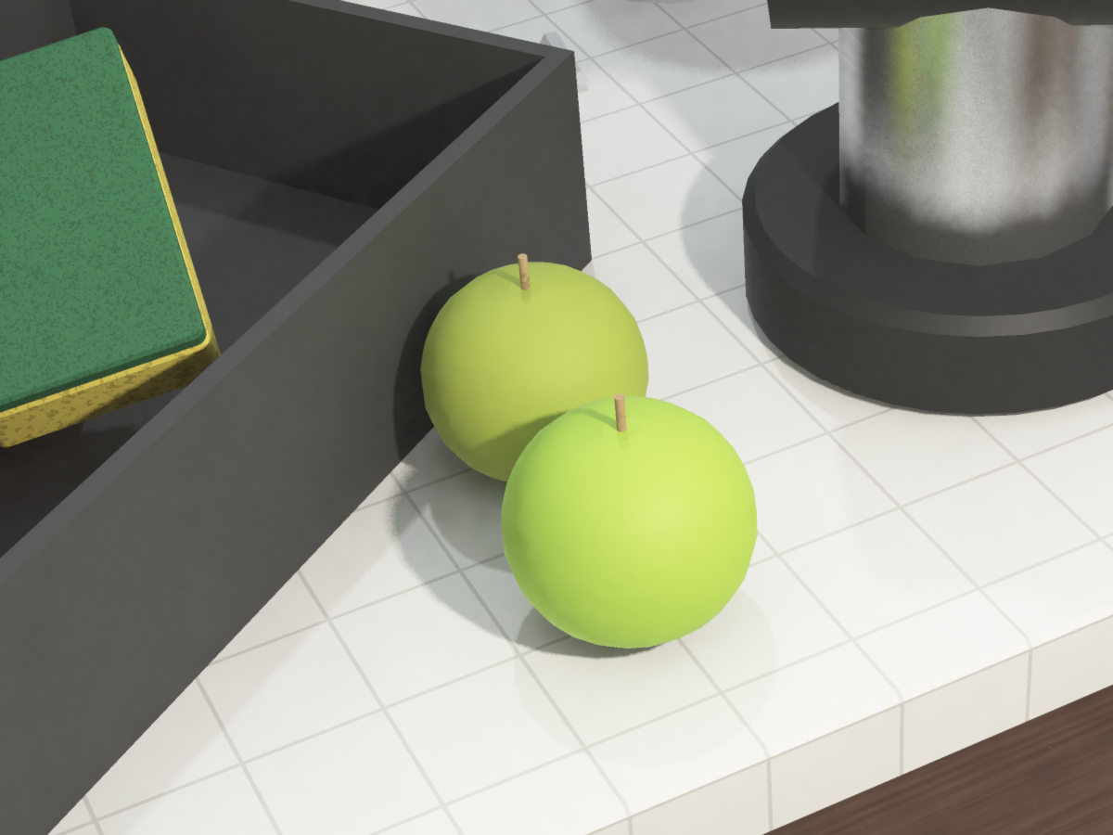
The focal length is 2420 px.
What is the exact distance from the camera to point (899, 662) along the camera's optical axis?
612mm

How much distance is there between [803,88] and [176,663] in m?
0.336

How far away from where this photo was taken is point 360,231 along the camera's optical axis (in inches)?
25.62

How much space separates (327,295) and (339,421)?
3.9cm

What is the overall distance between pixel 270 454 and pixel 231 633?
0.160 ft

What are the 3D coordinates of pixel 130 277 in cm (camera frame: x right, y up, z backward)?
(-11.1, 3.6, -63.3)

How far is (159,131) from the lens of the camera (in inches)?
32.53

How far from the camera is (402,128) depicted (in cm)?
76.6

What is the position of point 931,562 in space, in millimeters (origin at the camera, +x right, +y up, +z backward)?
(99, -38, -640)

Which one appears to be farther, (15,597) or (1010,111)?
(1010,111)

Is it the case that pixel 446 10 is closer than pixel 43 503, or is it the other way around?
pixel 43 503

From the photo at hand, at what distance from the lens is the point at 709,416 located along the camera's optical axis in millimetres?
697

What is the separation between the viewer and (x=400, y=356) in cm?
67.6

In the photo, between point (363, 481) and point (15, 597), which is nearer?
point (15, 597)

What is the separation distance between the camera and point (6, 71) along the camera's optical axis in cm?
65.9

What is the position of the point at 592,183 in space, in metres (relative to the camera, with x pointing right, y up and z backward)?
(0.012, 0.077, -0.801)

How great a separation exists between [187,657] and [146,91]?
264 millimetres

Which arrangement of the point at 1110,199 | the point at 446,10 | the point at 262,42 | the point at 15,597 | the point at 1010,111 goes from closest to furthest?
the point at 15,597
the point at 1010,111
the point at 1110,199
the point at 262,42
the point at 446,10

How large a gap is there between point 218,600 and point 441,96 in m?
0.197

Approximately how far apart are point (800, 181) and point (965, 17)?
101 mm

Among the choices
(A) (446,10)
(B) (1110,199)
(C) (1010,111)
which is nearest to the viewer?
(C) (1010,111)

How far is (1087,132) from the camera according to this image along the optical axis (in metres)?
0.669

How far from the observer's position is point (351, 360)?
0.654 meters
